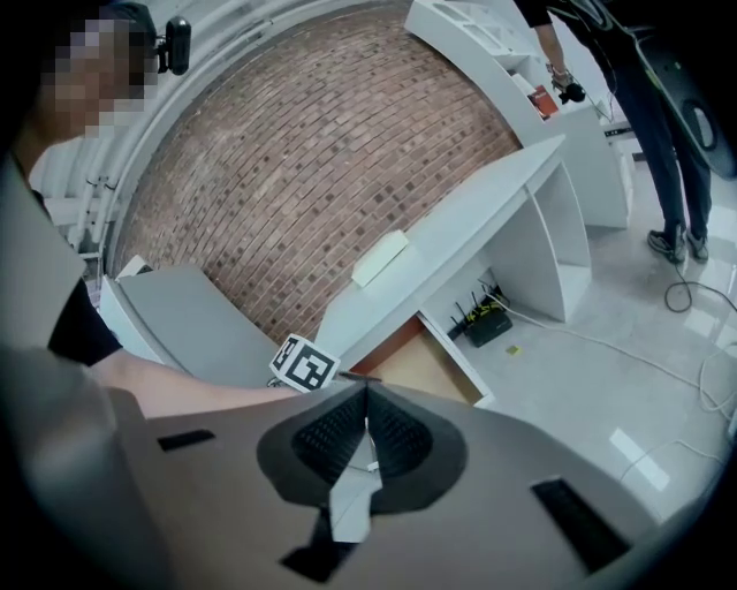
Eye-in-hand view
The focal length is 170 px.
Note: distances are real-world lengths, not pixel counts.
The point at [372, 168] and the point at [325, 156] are 25.5 cm apart.
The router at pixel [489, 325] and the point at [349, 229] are 95.2 cm apart.
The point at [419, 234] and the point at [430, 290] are 32.0 cm apart.
